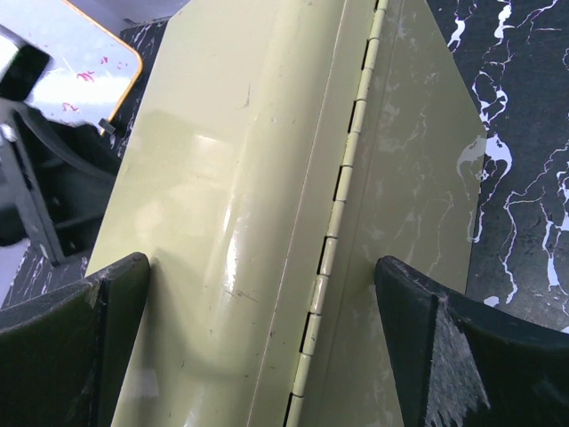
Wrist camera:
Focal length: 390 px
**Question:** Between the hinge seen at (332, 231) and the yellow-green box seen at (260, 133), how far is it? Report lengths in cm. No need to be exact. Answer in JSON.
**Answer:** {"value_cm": 4}

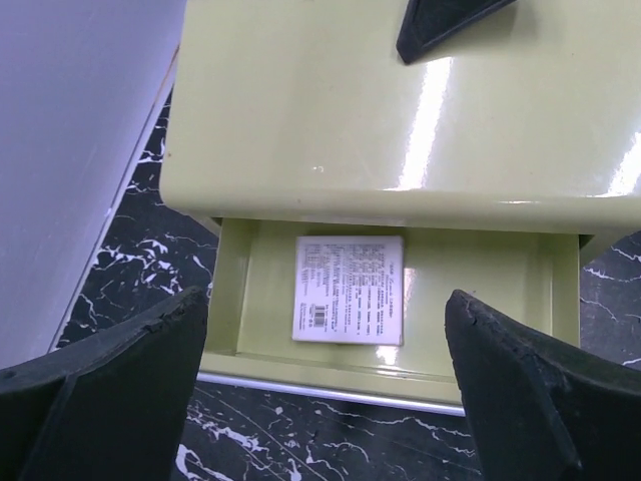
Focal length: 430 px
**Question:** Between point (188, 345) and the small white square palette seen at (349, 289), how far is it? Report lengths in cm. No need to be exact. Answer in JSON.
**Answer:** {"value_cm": 19}

